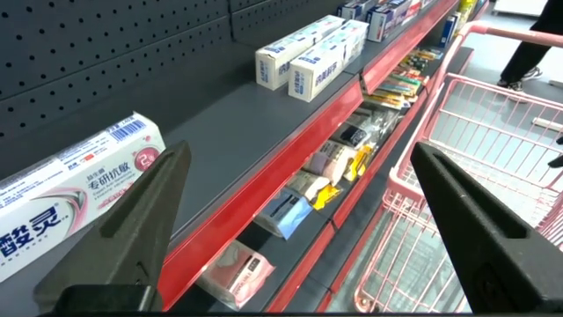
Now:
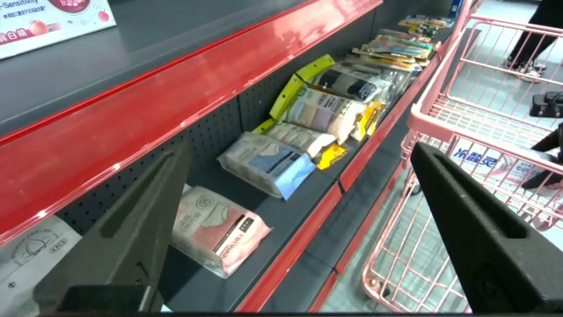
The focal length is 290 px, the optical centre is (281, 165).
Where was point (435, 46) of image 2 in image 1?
[424, 81]
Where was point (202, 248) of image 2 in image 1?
[218, 286]
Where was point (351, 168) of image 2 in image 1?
[343, 207]
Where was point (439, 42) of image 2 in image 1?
[427, 77]
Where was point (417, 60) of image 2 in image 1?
[406, 97]
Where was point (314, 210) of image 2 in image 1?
[310, 248]
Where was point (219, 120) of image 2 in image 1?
hidden
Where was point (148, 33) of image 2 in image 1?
[197, 184]
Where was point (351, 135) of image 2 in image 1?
[343, 176]
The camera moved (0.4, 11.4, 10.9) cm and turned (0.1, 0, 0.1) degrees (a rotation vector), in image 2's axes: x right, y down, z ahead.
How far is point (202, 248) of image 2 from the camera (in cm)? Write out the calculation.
Match in image 1: (218, 286)
Lens distortion: small
With the camera's turn undone = (218, 286) rotated by (-0.1, 0, -0.1) degrees = (218, 287)
Disparity in y = 287 - 248 = 39 px
Pixels from centre = 287 - 165 = 122 px
Depth = (focal length * move down - pixels from centre * move ahead) / disparity = (290 * 11.4 - 122 * 10.9) / 39 = (3306 - 1329.8) / 39 = 1976.2 / 39 = 50.7 cm
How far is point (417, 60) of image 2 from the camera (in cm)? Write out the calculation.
Match in image 1: (406, 97)
Lens distortion: small
With the camera's turn undone = (406, 97) rotated by (-0.1, 0, -0.1) degrees = (406, 97)
Disparity in y = 97 - 60 = 37 px
Pixels from centre = 97 - 165 = -68 px
Depth = (focal length * move down - pixels from centre * move ahead) / disparity = (290 * 11.4 - (-68) * 10.9) / 37 = (3306 - (-741.2)) / 37 = 4047.2 / 37 = 109.4 cm
